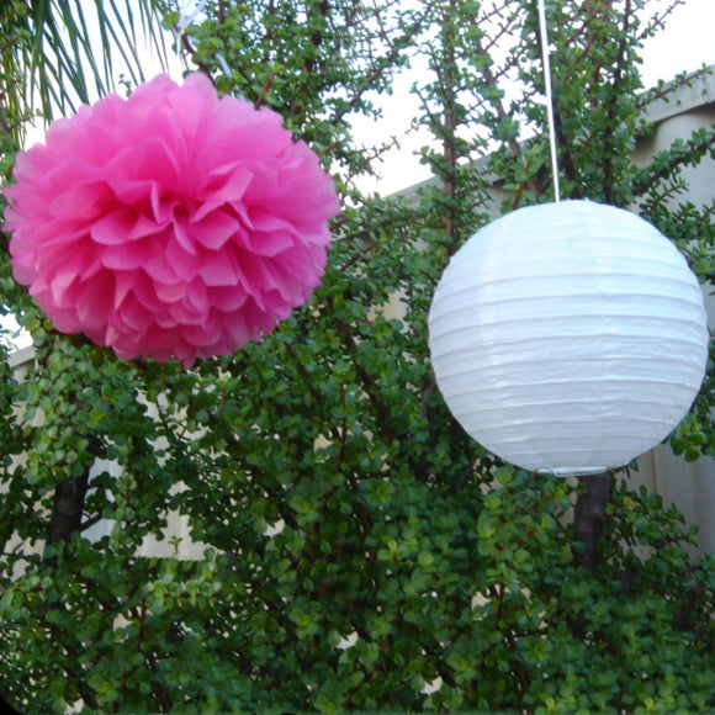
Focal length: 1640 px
will need to grip the pink tissue paper pom pom at [170, 221], how wide is it About 0.33 metres.
Distance of the pink tissue paper pom pom at [170, 221] relative to the white paper lantern at [567, 337]? They're about 0.48 metres apart.
The white paper lantern at [567, 337] — how wide is it in reality? I'd estimate 0.31 metres.
